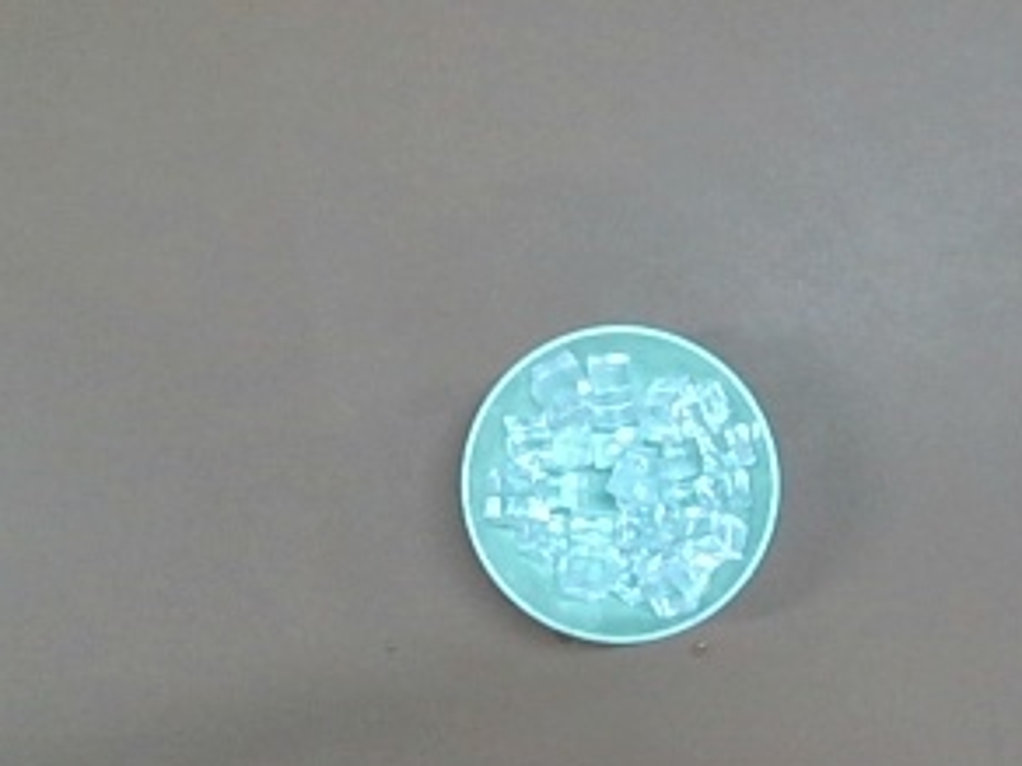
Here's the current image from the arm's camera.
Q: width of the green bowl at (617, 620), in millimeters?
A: Close to 136 millimeters.
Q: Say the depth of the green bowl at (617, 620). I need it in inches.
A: The depth is 23.5 inches.
